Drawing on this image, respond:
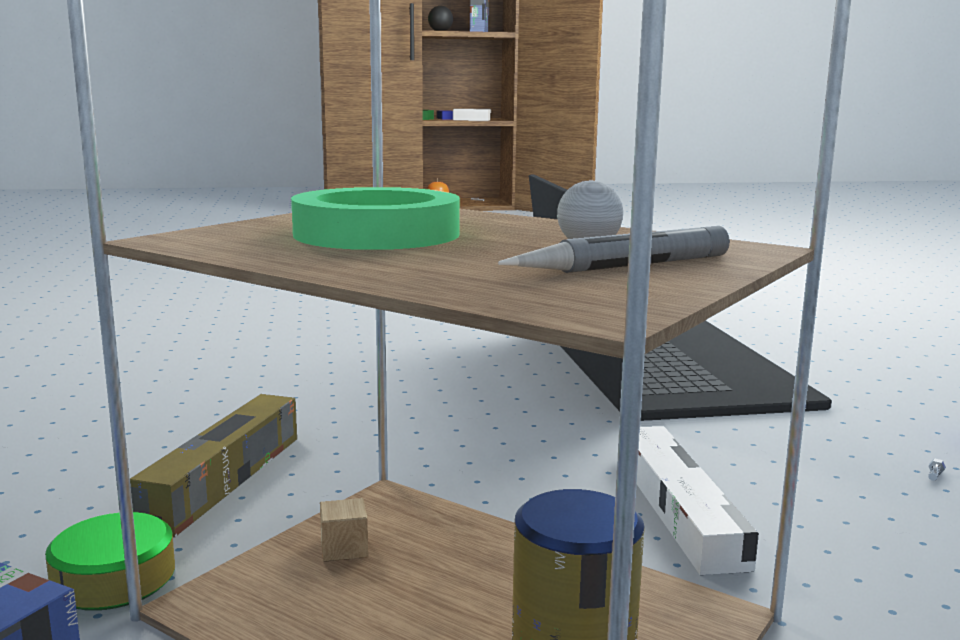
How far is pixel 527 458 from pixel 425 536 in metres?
0.190

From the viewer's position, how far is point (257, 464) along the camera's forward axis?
837 millimetres

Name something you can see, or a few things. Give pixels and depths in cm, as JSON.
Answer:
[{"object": "box", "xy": [694, 507], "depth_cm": 70.6}, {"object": "can", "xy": [103, 562], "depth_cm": 61.4}]

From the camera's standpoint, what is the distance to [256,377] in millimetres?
1099

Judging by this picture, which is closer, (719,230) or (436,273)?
(436,273)

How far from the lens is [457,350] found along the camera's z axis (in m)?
1.216

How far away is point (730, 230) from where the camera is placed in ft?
7.233

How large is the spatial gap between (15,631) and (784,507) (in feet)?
1.518

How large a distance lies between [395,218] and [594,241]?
4.90 inches

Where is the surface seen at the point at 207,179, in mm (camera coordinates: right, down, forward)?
(-879, -453, 2901)

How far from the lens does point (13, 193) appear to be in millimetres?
2716

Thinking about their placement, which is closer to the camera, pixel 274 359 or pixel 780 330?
pixel 274 359

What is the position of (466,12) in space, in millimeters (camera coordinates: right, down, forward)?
(-38, -854, 2499)

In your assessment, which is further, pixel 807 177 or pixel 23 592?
pixel 807 177

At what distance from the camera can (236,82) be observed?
2.840 m

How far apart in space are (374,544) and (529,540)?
9.30 inches

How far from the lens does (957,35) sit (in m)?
3.229

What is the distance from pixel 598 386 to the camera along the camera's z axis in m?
1.068
